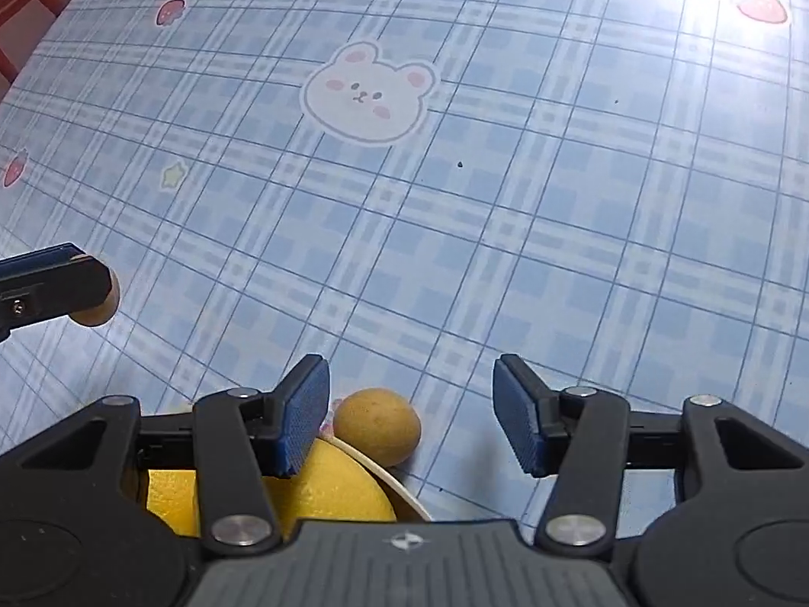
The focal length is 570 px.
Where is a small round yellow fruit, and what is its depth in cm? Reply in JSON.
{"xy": [374, 420], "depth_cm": 17.7}
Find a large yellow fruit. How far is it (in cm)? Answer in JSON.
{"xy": [332, 485], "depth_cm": 14.3}
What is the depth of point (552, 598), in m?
0.045
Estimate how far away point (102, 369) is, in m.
0.245
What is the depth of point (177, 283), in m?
0.249
